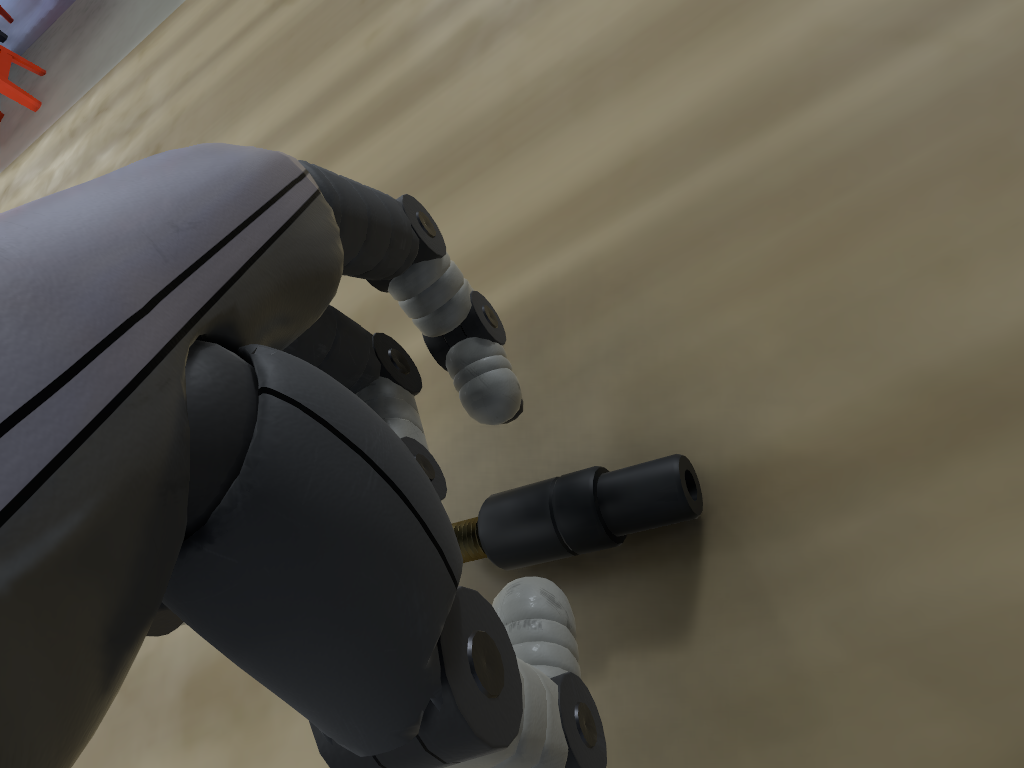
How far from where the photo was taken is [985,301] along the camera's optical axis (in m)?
0.15

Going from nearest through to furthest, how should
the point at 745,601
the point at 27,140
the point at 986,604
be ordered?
the point at 986,604, the point at 745,601, the point at 27,140

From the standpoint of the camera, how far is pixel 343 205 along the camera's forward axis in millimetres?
133

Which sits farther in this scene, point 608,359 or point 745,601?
point 608,359

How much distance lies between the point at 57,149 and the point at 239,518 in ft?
1.81

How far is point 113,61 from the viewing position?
3.18 metres

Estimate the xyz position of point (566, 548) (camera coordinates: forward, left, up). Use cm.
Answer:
(16.3, -1.1, -3.5)

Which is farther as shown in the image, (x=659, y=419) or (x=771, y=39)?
(x=771, y=39)

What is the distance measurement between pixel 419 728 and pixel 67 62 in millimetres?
4325

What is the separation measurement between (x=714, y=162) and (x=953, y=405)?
0.09 metres

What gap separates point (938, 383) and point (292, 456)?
12.5 centimetres

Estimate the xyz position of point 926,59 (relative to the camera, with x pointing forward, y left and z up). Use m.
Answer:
(0.178, -0.095, 0.075)

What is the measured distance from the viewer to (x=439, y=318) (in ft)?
0.56

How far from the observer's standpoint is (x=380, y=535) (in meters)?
0.08

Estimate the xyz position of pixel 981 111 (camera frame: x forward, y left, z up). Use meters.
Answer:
(0.165, -0.100, 0.058)

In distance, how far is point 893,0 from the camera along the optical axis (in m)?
0.19

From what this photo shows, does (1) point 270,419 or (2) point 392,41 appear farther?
(2) point 392,41

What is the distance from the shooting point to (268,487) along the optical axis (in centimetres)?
7.4

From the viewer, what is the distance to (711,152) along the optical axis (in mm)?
201

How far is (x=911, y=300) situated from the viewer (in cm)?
15.6

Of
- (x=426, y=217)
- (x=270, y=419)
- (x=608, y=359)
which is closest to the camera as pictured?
(x=270, y=419)

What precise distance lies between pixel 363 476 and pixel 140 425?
0.02 meters
